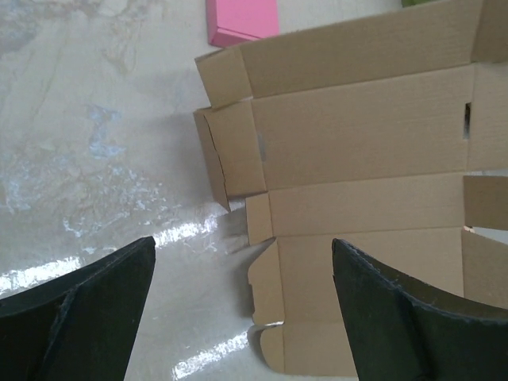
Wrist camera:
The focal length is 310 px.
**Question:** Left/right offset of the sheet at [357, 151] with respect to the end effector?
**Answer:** The arm's lateral step to align the jaws with the sheet at [357, 151] is 9.6 centimetres to the right.

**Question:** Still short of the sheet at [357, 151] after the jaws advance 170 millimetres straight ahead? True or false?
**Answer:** False.

